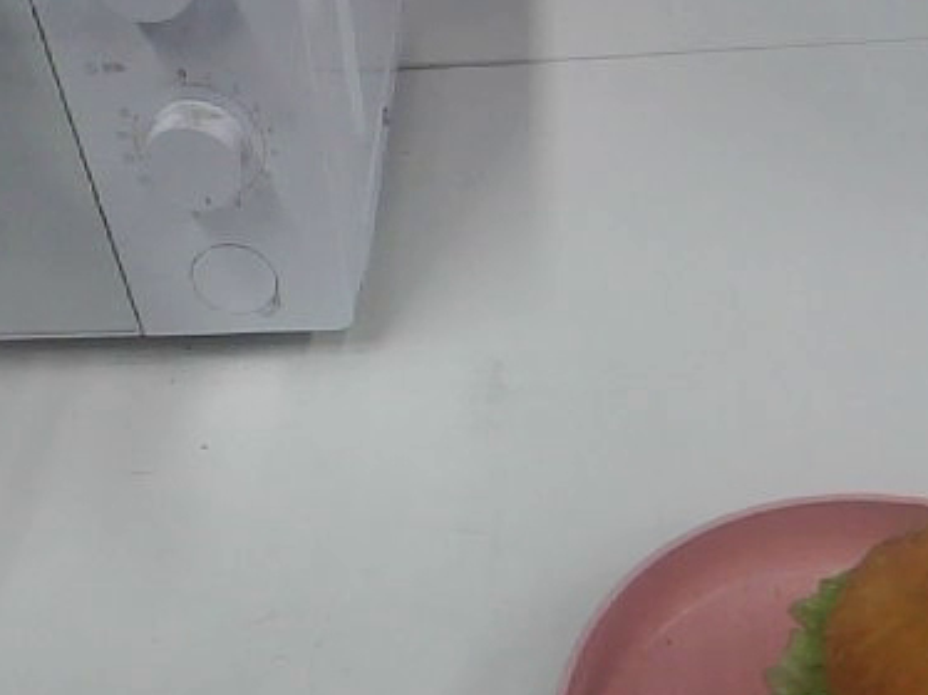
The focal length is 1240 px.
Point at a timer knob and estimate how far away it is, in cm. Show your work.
Position in the image: (202, 150)
Edges: (152, 122), (246, 185)
Size in the image = √((246 - 152)² + (185 - 122)²) = 113 px
Real size ≈ 3.9 cm
Distance = focal length · real size / size in the image = 1240 · 3.9 / 113 = 42.8 cm
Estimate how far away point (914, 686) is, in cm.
27.8
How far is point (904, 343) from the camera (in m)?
0.507
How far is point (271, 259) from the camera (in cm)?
49.4
